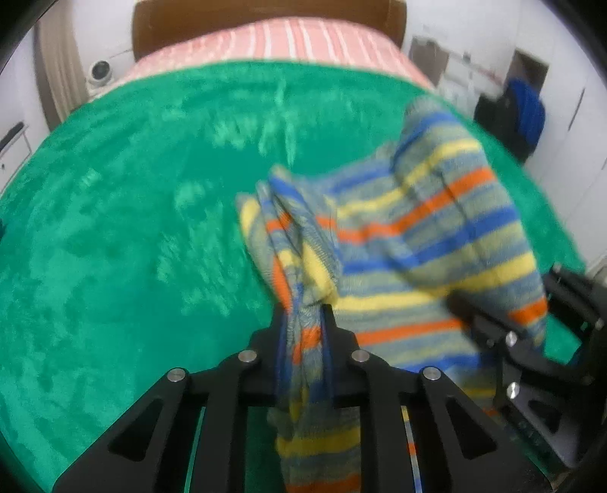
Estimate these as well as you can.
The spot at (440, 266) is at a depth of 14.7 cm.
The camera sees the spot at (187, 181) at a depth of 21.8 cm.
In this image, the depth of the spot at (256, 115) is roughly 32.4 cm.
